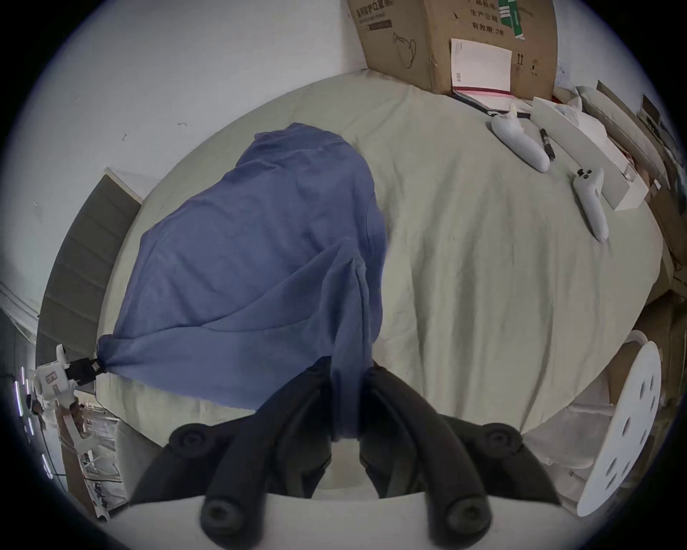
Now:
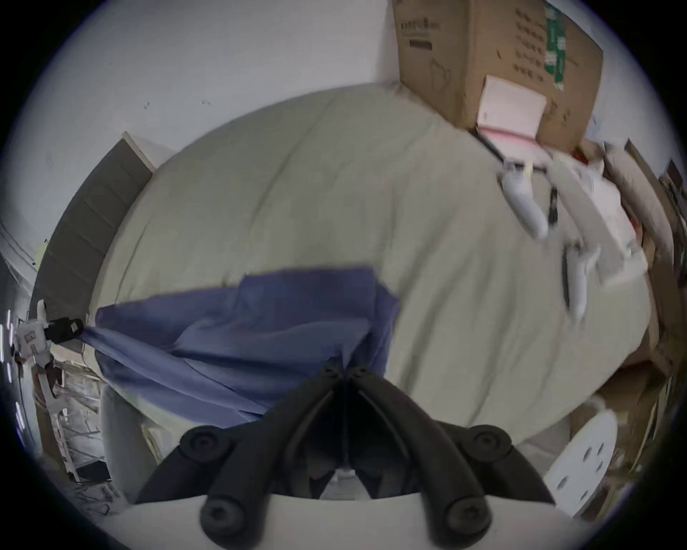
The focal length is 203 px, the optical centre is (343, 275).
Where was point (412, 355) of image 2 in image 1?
[461, 300]
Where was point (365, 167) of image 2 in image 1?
[355, 136]
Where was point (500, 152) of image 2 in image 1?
[482, 104]
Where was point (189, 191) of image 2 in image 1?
[177, 205]
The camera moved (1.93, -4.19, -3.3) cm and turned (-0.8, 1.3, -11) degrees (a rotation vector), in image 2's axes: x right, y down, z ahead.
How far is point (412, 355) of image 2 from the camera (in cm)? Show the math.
Match in image 1: (461, 300)
Lens distortion: too large to triangulate
Depth by eye ~ 18.3 cm
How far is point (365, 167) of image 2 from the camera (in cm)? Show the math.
Match in image 1: (355, 136)
Lens distortion: too large to triangulate
Depth by eye ~ 31.6 cm
